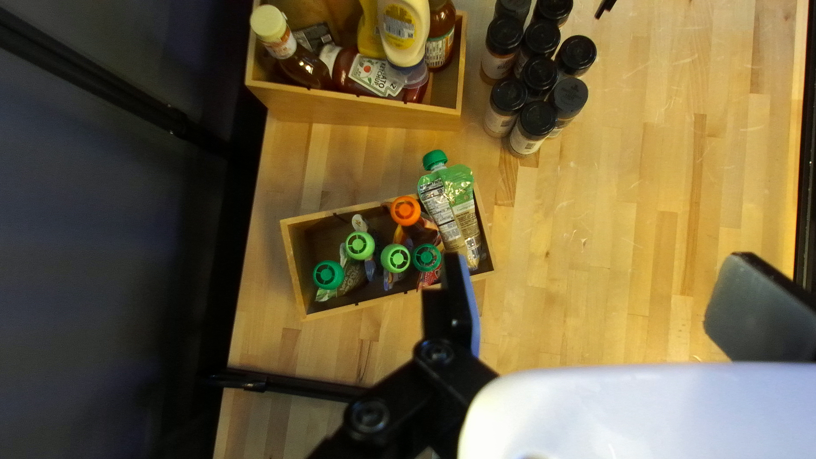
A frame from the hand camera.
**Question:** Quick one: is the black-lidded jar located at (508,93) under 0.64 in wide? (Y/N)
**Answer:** N

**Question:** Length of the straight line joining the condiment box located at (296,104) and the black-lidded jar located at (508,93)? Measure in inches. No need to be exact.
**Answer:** 11

